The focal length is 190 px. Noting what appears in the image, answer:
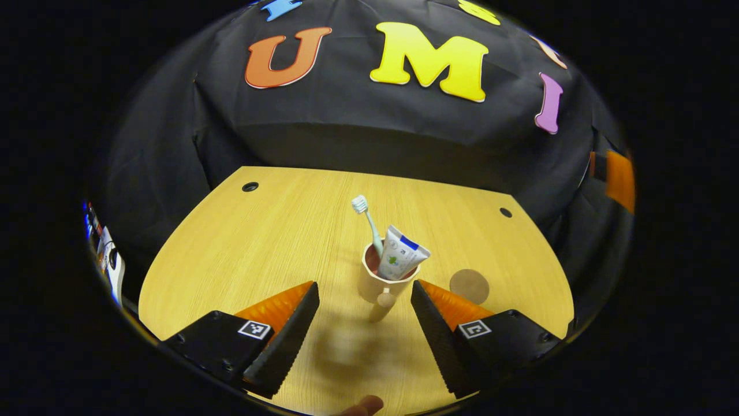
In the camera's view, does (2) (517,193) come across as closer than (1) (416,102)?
No

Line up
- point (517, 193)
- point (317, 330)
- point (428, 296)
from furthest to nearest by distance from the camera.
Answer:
point (517, 193), point (317, 330), point (428, 296)

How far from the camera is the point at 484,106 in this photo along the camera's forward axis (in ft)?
1.22

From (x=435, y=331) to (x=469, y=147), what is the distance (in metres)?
0.56

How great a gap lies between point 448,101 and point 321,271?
0.56m

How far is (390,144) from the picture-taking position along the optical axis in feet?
1.60

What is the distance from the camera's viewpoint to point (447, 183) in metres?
0.56

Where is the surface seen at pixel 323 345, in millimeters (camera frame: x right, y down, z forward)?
(-58, 198, 179)

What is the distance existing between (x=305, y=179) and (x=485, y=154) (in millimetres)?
564

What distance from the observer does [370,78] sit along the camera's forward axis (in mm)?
367

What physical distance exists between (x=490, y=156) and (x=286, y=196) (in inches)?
24.52

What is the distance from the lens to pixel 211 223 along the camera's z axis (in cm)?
31.4

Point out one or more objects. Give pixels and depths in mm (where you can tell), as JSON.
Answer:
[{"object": "pale cup", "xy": [372, 283], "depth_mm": 200}, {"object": "brown round coaster", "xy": [469, 286], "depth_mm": 268}, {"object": "white toothpaste tube", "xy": [401, 258]}, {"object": "toothbrush", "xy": [365, 216]}, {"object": "wooden desk", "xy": [277, 231], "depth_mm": 331}]

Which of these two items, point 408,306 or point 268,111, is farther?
point 268,111

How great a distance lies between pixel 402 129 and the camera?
1.492 ft

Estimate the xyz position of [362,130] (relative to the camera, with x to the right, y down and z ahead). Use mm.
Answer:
(-12, -259, 464)

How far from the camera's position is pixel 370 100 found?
409mm

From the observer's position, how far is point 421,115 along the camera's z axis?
0.42m
